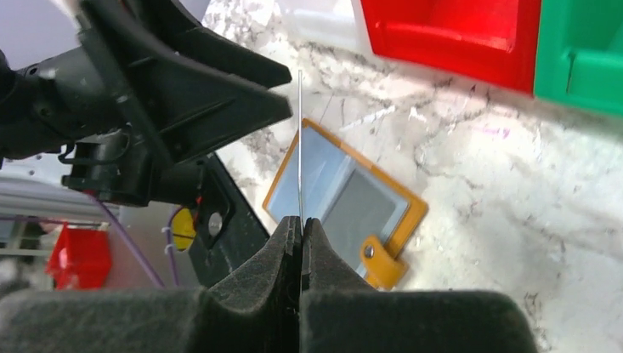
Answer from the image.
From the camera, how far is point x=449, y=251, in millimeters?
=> 236
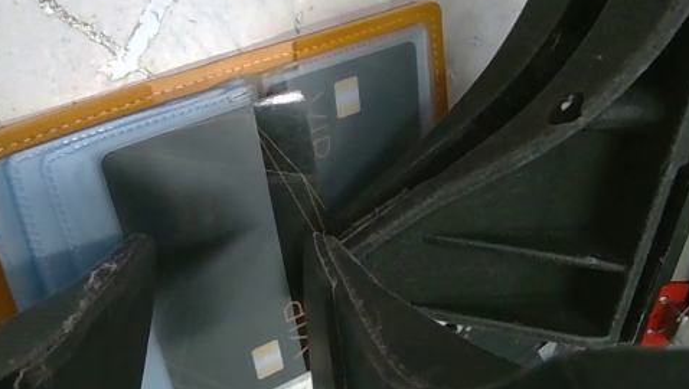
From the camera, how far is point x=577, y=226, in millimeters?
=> 172
